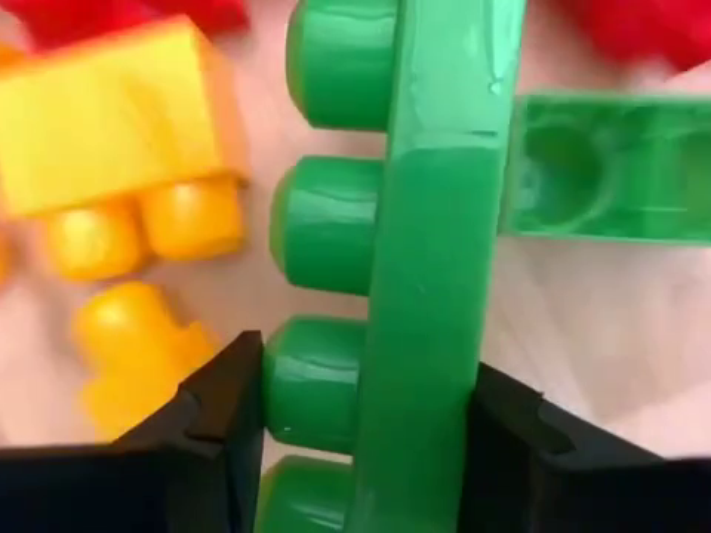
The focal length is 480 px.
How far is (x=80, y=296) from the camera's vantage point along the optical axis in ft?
0.52

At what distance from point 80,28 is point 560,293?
0.16 m

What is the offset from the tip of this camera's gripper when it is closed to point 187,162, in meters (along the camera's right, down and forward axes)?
(-0.044, -0.046, 0.012)

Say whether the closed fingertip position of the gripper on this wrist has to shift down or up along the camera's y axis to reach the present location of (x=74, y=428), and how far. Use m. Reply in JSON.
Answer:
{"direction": "down", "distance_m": 0.040}

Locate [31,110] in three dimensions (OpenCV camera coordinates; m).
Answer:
(-0.087, -0.042, 0.121)

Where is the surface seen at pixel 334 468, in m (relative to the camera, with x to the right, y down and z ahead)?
(-0.004, 0.038, 0.089)

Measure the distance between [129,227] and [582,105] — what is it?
120mm

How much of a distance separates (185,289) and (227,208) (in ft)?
0.14

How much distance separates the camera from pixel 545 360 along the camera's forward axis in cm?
16.0

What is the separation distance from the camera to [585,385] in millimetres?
161

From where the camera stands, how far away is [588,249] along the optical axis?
15.6 centimetres

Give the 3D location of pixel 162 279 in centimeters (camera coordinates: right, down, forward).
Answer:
(-6.6, 0.4, 15.8)

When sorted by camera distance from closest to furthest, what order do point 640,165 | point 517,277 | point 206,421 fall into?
point 206,421 < point 640,165 < point 517,277

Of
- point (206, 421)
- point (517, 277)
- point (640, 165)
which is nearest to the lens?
point (206, 421)

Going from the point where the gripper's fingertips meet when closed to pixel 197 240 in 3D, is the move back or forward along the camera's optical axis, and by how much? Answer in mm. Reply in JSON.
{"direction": "forward", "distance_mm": 20}

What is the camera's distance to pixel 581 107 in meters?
0.11

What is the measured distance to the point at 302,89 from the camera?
0.274 ft

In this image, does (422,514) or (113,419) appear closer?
(422,514)

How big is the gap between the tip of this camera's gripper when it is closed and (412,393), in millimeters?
32

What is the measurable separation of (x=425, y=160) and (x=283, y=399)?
4.7cm

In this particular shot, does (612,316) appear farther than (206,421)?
Yes

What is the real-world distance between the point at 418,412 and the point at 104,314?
97 millimetres

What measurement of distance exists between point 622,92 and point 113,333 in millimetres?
166

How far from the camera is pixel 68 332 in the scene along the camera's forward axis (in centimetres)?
16.1

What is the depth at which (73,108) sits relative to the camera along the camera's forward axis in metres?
0.12

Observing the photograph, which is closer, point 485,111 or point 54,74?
point 485,111

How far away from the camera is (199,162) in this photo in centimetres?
12.2
